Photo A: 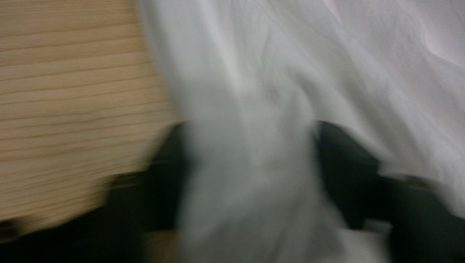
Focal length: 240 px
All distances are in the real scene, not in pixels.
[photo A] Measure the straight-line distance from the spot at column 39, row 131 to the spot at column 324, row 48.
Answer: about 0.186 m
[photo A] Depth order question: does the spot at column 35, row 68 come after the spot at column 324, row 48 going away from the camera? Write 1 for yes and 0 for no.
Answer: 0
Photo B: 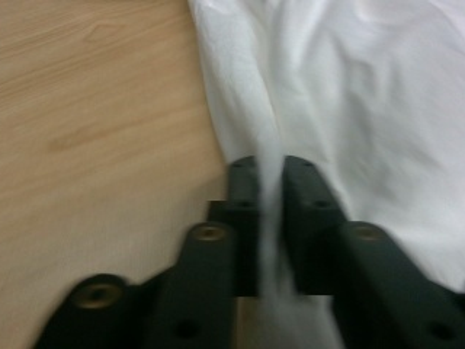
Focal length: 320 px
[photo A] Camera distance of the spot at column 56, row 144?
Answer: about 0.131 m
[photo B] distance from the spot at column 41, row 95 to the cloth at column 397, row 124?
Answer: about 0.152 m
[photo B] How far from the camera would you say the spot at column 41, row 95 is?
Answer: about 0.144 m
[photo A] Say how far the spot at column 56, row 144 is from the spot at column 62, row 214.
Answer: about 0.041 m
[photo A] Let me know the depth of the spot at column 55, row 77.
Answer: about 0.139 m
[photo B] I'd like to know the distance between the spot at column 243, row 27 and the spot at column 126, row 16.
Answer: about 0.065 m
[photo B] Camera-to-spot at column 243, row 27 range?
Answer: about 0.150 m
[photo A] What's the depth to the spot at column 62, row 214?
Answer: about 0.112 m
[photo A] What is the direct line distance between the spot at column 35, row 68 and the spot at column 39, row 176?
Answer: about 0.064 m
